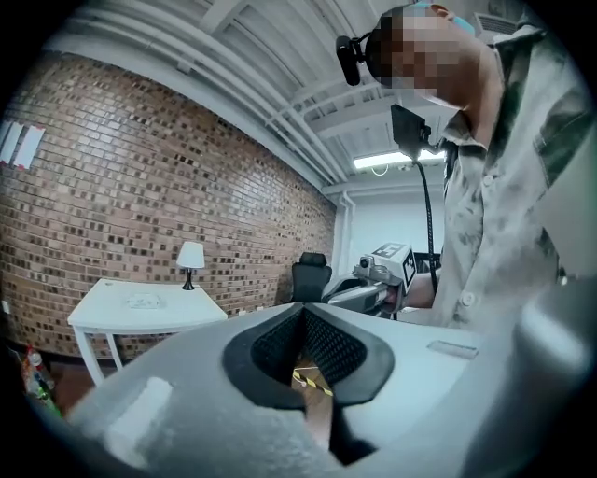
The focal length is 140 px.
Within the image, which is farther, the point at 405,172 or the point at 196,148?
the point at 405,172

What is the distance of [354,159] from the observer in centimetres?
158.8

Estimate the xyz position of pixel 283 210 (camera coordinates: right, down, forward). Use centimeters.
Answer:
(-22.5, -34.4, 185.2)

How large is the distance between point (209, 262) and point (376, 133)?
2.641m

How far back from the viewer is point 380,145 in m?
1.844

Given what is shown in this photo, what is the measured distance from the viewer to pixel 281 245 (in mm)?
1845

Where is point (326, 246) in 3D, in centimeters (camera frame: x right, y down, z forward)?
(55.0, 22.7, 293.4)

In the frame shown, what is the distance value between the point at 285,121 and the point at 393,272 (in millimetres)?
1693

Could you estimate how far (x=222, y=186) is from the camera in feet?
3.849

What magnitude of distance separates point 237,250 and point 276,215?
0.677 metres

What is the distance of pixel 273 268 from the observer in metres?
1.747

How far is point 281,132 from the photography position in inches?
55.92

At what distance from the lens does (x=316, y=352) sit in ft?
0.281

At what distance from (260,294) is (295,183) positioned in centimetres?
160.9

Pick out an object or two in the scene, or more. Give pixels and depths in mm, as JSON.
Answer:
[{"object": "lamp", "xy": [190, 257], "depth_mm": 840}]

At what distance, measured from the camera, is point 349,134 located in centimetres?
179.7

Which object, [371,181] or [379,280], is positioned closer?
[379,280]

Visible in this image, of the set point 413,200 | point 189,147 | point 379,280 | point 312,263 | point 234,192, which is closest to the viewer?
point 379,280
